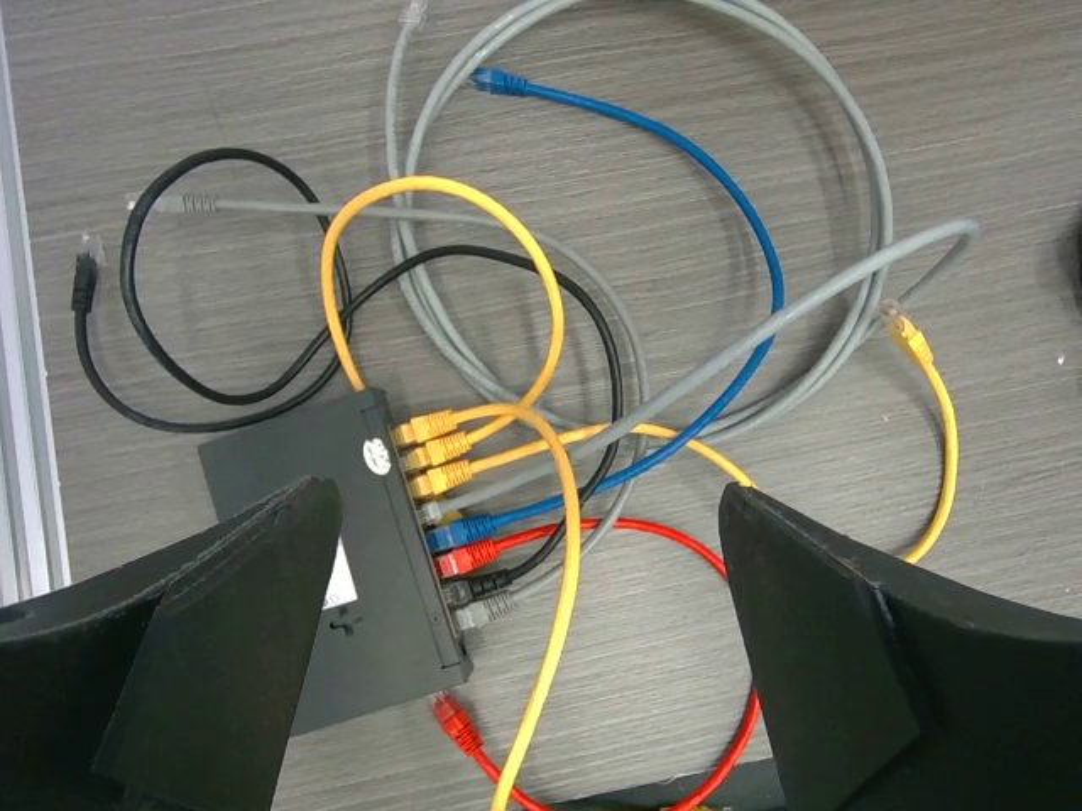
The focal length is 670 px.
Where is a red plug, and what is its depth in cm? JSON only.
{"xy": [460, 561], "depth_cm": 34.0}
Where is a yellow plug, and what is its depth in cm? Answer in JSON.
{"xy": [433, 482], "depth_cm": 34.4}
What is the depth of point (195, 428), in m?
0.35
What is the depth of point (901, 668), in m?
0.08
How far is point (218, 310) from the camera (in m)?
0.38
